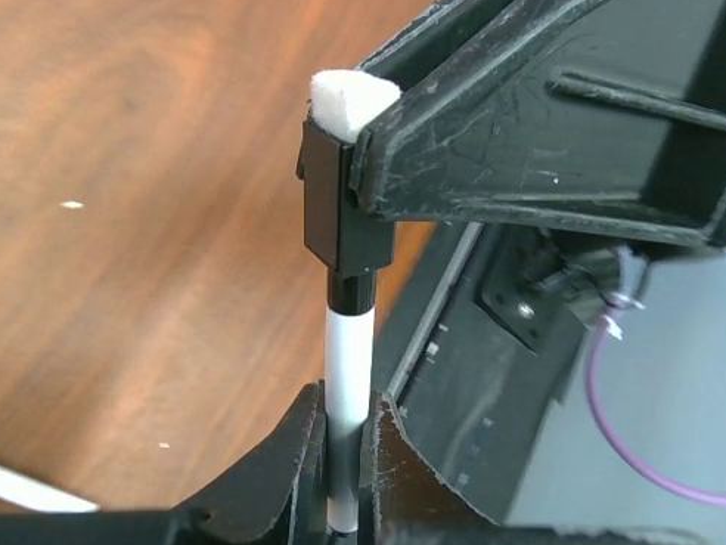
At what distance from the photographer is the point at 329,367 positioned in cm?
11.5

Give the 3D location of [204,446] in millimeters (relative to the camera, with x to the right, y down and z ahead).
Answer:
(-74, 81, 266)

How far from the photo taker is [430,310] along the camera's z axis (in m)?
0.36

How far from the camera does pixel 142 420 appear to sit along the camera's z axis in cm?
25.2

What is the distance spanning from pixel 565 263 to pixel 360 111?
0.36m

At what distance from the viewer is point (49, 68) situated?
0.25 m

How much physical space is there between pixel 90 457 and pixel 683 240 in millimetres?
233

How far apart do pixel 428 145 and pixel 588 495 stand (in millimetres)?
410

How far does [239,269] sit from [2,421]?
118mm

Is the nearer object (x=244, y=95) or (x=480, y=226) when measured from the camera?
(x=244, y=95)

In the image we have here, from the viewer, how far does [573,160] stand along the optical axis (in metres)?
0.10

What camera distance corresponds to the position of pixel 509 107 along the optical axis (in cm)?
9.2

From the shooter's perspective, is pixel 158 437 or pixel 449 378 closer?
pixel 158 437

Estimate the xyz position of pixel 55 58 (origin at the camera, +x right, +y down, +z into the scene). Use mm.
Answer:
(-131, -91, 251)

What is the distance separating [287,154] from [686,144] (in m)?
0.23

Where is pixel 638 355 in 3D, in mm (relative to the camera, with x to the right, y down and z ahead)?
(233, 70, 475)

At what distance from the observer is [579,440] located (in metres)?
0.42

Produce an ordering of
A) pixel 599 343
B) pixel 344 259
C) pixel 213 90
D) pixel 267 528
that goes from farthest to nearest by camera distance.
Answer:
pixel 599 343
pixel 213 90
pixel 344 259
pixel 267 528

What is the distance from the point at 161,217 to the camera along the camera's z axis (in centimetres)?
26.9

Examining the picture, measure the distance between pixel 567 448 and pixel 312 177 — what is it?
37.9 centimetres

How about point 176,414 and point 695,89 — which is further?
point 176,414

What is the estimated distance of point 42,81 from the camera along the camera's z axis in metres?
0.25

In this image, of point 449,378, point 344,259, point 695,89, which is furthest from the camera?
point 449,378
